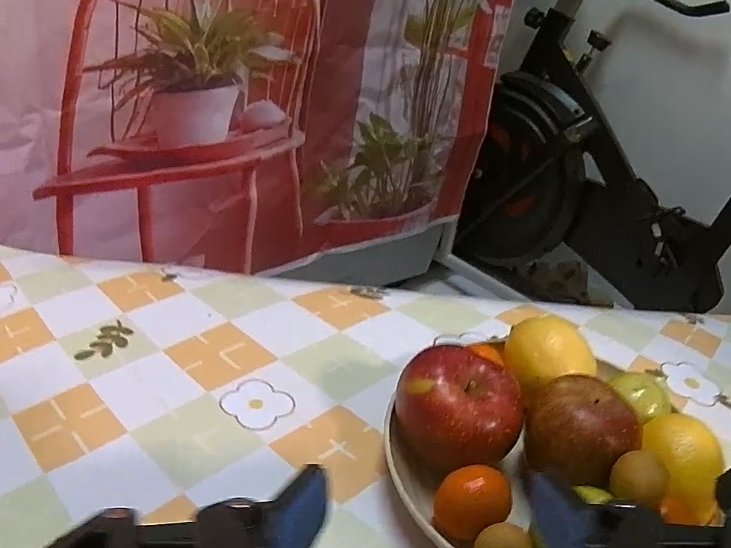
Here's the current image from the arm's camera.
Measuring in pixels up from the bottom edge of the photo, is the green fruit near (648,399) at a greater height than the small orange near (474,499)? Return JSON.
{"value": "yes"}
If this photo were rotated a quarter turn clockwise, would the small orange near (474,499) end up above or below the green fruit near (648,399)? Return JSON.
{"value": "above"}
Held up as a printed transparency and seen from its reverse side, which side of the small orange near (474,499) would the green fruit near (648,399) be on, left or right? Return JSON.
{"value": "left"}
